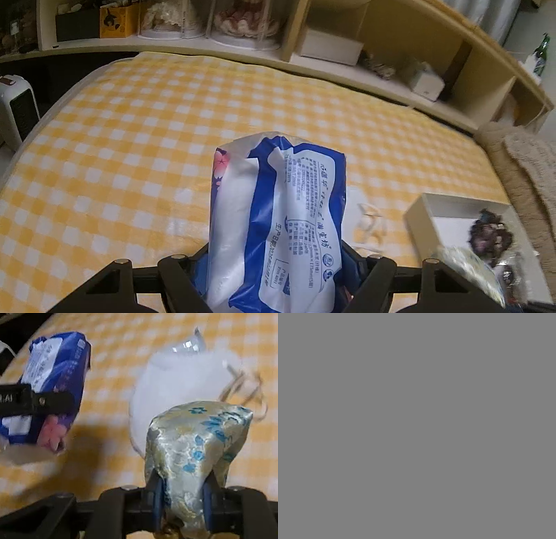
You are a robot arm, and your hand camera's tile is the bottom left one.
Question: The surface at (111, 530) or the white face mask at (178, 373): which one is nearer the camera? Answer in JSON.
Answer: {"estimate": "surface at (111, 530)"}

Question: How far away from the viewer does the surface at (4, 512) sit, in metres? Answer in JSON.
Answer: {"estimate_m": 0.361}

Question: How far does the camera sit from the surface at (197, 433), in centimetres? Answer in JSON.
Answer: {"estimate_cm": 12.6}

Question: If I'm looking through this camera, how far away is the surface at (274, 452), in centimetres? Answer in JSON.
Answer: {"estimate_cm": 25.7}

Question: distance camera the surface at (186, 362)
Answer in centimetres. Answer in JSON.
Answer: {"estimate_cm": 34.0}

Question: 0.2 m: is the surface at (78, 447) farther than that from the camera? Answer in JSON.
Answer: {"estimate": true}

